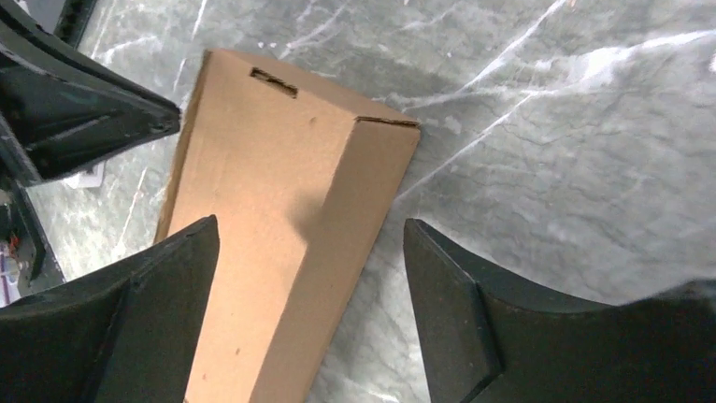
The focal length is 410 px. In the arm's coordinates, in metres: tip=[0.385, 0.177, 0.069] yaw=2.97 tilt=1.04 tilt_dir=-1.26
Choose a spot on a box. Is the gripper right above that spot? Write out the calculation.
Box: at (295, 150)
Where the gripper would land: (340, 223)
Offset right in the picture ≈ -0.013 m
Offset up in the picture ≈ 0.029 m
Picture right, in the arm's axes = (cos(yaw), sin(yaw)) = (cos(2.97), sin(2.97)) = (-0.985, 0.171)
Picture up, in the arm's axes = (-sin(yaw), cos(yaw)) = (-0.171, -0.985)
Move = offset right × picture right + offset up × picture up = -0.013 × (-0.985, 0.171) + 0.029 × (-0.171, -0.985) = (0.008, -0.031) m
Target = tip + move = (0.385, 0.177) + (0.008, -0.031) = (0.393, 0.146) m
Distance to move = √(0.008² + (-0.031)²) = 0.032 m
Lined up (within 0.02 m)? 0.032 ≥ 0.02, so no
